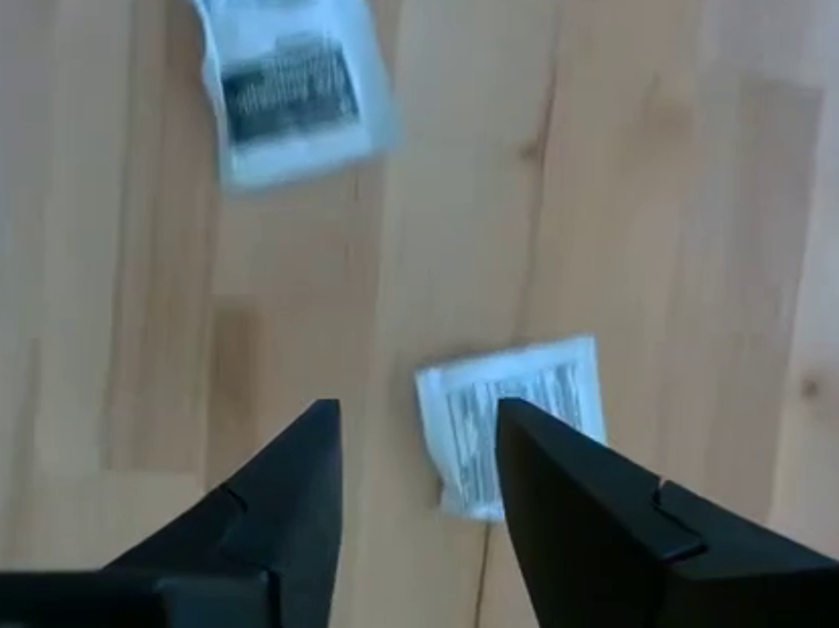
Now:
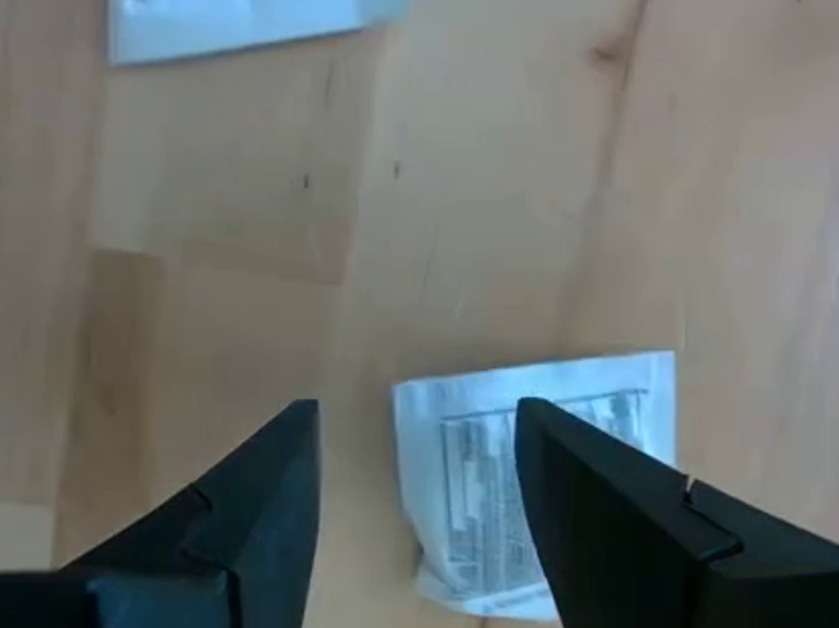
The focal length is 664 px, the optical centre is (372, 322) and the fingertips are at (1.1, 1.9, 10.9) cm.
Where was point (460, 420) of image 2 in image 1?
[459, 392]
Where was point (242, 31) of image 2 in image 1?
[302, 166]
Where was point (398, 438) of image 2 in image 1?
[421, 407]
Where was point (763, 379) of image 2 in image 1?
[652, 349]
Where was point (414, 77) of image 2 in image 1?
[408, 180]
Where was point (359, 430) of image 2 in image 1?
[395, 405]
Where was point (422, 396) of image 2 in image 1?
[434, 379]
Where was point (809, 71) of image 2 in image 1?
[659, 150]
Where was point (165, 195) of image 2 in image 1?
[259, 266]
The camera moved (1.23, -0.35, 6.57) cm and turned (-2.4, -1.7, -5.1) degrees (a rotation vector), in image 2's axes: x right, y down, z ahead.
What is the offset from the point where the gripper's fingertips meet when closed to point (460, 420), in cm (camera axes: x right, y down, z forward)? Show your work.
Same point in image 1: (459, 392)
Lens distortion: small
Without the rotation = (459, 392) rotated by (2.4, 1.7, 5.1) degrees = (473, 373)
Shift in y = 373 - 420 = -47 px
Pixels from centre = 373 - 322 = 51 px
Depth = (focal length * move down - pixels from centre * move ahead) / shift = (664 * (-0.35) - 51 * 6.57) / (-47) = (-232.4 - 335.07) / (-47) = -567.47 / (-47) = 12.1 cm
Right of the camera = (x - centre x) * depth / focal length = (460 - 372) * 12.1 / 664 = 1.6 cm
Down from the camera = (y - centre y) * depth / focal length = (420 - 322) * 12.1 / 664 = 1.8 cm
Offset = (right, down, depth) - fingertips = (1.6, 1.8, 12.1) - (1.1, 1.9, 10.9) = (0.5, -0.1, 1.2) cm
Would the fingertips close on that exact spot? maybe
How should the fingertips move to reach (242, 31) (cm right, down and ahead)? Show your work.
Same point in image 1: (302, 166)
Lens distortion: small
Without the rotation = (302, 166) rotated by (2.4, 1.7, 5.1) degrees = (337, 132)
Shift in y = 132 - 31 = 101 px
Pixels from centre = 132 - 322 = -190 px
Depth = (focal length * move down - pixels from centre * move ahead) / shift = (664 * (-0.35) - (-190) * 6.57) / 101 = (-232.4 - (-1248.3)) / 101 = 1015.9 / 101 = 10.1 cm
Right of the camera = (x - centre x) * depth / focal length = (242 - 372) * 10.1 / 664 = -2.0 cm
Down from the camera = (y - centre y) * depth / focal length = (31 - 322) * 10.1 / 664 = -4.4 cm
Offset = (right, down, depth) - fingertips = (-2.0, -4.4, 10.1) - (1.1, 1.9, 10.9) = (-3.1, -6.3, -0.8) cm
Would the fingertips close on that exact spot? no
